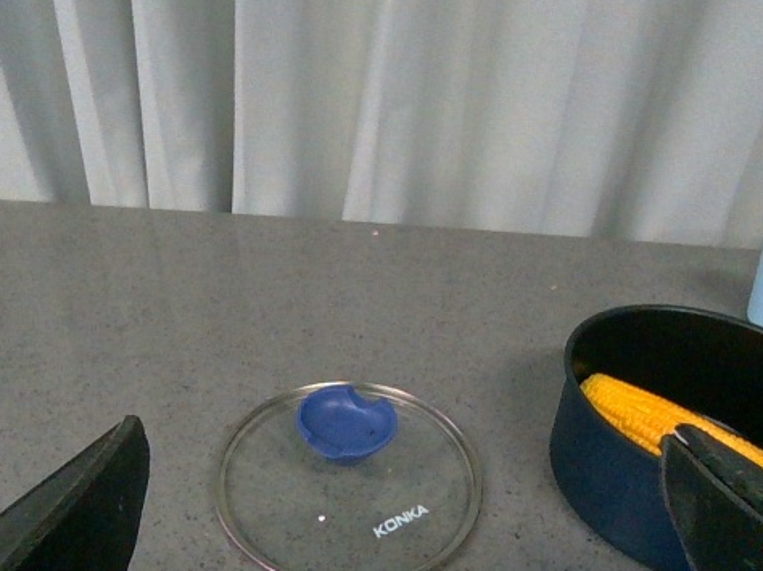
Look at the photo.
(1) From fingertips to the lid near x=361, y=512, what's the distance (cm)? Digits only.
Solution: 30.3
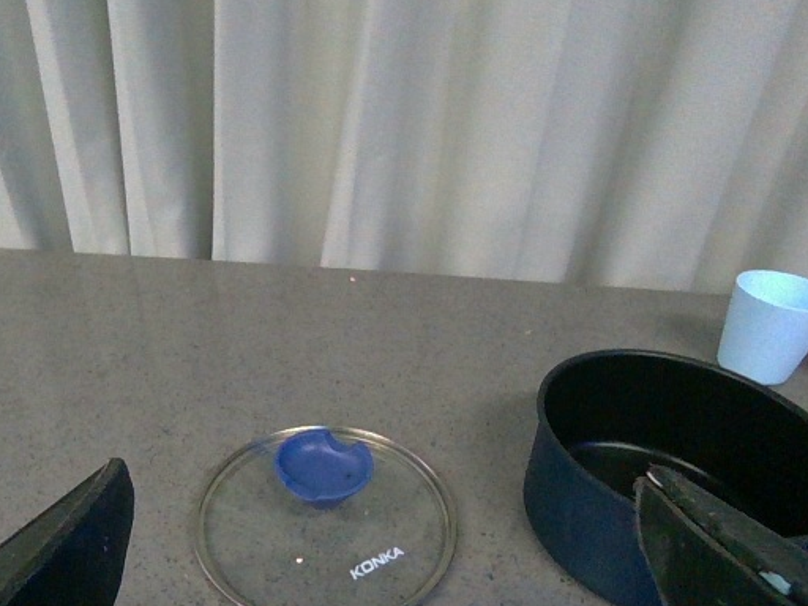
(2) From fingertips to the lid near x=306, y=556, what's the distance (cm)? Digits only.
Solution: 30.1
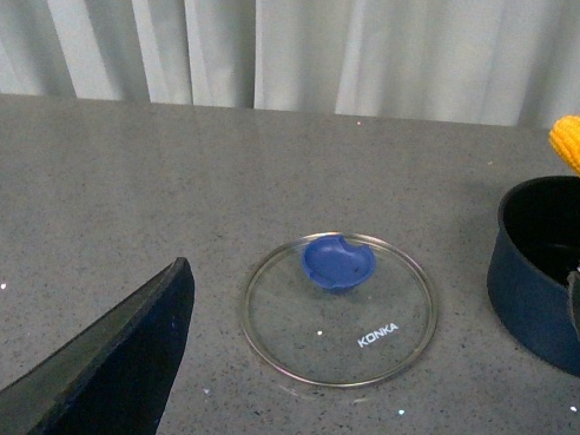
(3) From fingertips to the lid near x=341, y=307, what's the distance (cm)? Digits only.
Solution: 31.8
